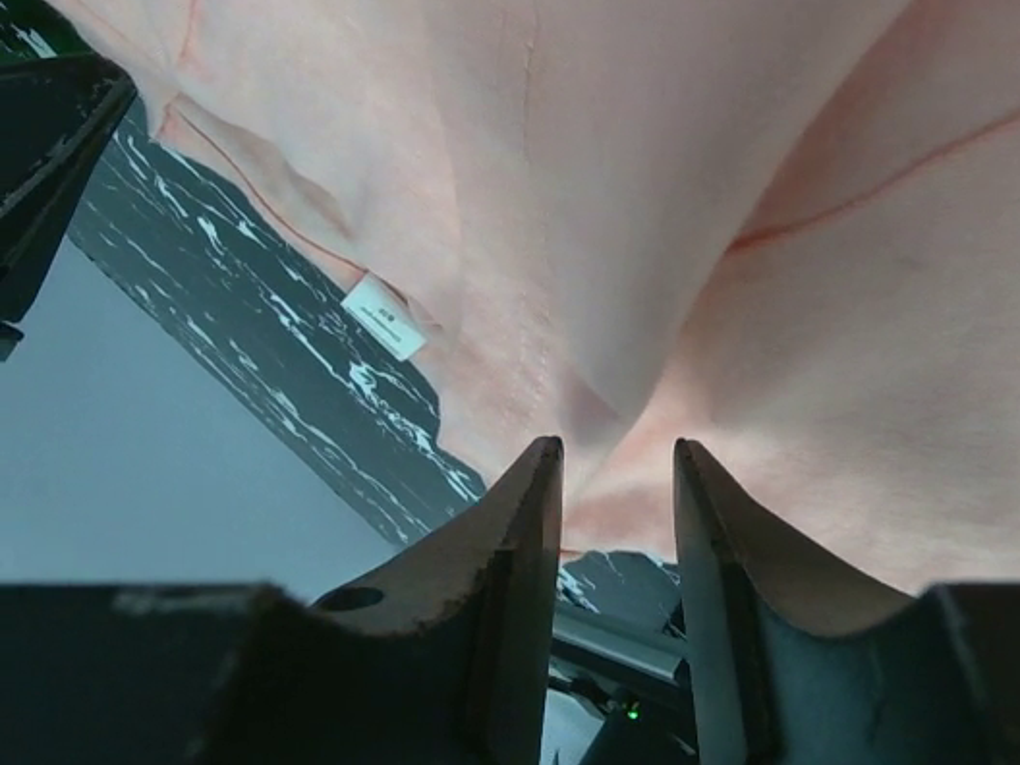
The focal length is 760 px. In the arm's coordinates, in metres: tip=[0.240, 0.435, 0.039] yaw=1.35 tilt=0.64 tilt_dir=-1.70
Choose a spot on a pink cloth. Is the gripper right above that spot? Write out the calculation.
Pink cloth: pixel (839, 186)
Going straight down, the gripper lands at: (666, 398)
Offset right in the image ~ 0.022 m
Offset up in the image ~ 0.063 m
Image right, in the arm's axes = (cos(yaw), sin(yaw)) = (cos(1.35), sin(1.35)) = (0.219, 0.976)
Image up, in the arm's axes = (-sin(yaw), cos(yaw)) = (-0.976, 0.219)
Move = offset right * image right + offset up * image up = 0.022 * (0.219, 0.976) + 0.063 * (-0.976, 0.219) = (-0.057, 0.035) m
Target = tip + move = (0.240, 0.435) + (-0.057, 0.035) = (0.183, 0.470) m
Distance to move = sqrt((-0.057)**2 + 0.035**2) = 0.067 m
Lined up (within 0.02 m)? 0.067 >= 0.02, so no
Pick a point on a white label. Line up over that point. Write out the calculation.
White label: pixel (379, 311)
Going straight down, the gripper lands at: (666, 398)
Offset right in the image ~ -0.098 m
Offset up in the image ~ -0.037 m (measured in the arm's xy plane; from this camera angle, the point appears above the landing spot)
Image right, in the arm's axes = (cos(yaw), sin(yaw)) = (cos(1.35), sin(1.35)) = (0.219, 0.976)
Image up, in the arm's axes = (-sin(yaw), cos(yaw)) = (-0.976, 0.219)
Move = offset right * image right + offset up * image up = -0.098 * (0.219, 0.976) + (-0.037) * (-0.976, 0.219) = (0.015, -0.104) m
Target = tip + move = (0.240, 0.435) + (0.015, -0.104) = (0.255, 0.331) m
Distance to move = sqrt(0.015**2 + (-0.104)**2) = 0.105 m
Lined up to begin with (within 0.02 m)? 0.105 >= 0.02, so no
